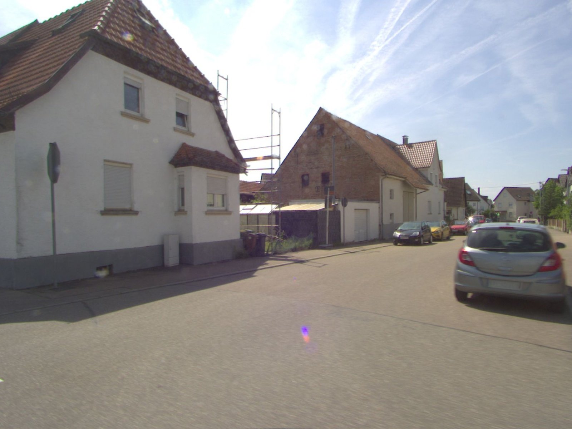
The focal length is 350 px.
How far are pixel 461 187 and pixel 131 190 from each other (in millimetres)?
68058

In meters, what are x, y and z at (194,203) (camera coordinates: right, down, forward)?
(-3.12, -0.37, 11.87)

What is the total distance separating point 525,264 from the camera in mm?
5933

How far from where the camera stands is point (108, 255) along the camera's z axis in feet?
31.8

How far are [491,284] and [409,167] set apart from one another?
1281 inches

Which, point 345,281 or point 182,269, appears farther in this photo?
point 182,269

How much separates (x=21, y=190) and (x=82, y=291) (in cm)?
265

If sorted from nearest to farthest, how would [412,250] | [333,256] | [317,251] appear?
[333,256] < [317,251] < [412,250]

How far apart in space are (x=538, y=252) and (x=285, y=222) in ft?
47.6

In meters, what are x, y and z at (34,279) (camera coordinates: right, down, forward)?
(-5.85, 1.46, 8.02)

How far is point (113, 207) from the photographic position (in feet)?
32.9

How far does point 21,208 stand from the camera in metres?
7.83

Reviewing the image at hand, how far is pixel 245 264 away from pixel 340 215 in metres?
10.1

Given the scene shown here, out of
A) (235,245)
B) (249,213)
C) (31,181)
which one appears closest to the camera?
(31,181)

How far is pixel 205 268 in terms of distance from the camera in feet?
37.0

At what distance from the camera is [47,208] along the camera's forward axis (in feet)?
27.3

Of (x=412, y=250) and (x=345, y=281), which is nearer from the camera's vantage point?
(x=345, y=281)

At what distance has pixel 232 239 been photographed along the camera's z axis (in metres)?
13.8

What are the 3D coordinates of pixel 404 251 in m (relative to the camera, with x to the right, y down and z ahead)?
(5.78, 1.75, 17.18)

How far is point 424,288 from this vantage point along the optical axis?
794 cm

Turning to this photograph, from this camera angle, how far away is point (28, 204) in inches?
313

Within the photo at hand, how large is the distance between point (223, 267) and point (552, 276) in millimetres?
8511

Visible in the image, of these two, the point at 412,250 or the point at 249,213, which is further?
the point at 249,213
